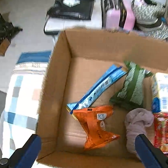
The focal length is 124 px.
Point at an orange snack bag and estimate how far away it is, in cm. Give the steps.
Position in the image: (96, 126)
Opposite edges: (92, 107), (100, 147)
Span in pixels = √((100 − 92)² + (147 − 107)²) = 41 px
True span ≈ 9.1 cm
Distance = focal length × true span ÷ span in pixels = 124 × 9.1 ÷ 41 = 27.5 cm
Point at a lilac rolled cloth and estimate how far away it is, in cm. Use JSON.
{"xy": [136, 126], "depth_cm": 24.8}
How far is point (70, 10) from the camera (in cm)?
75.0
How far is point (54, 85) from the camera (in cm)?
24.0
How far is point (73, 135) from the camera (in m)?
0.28
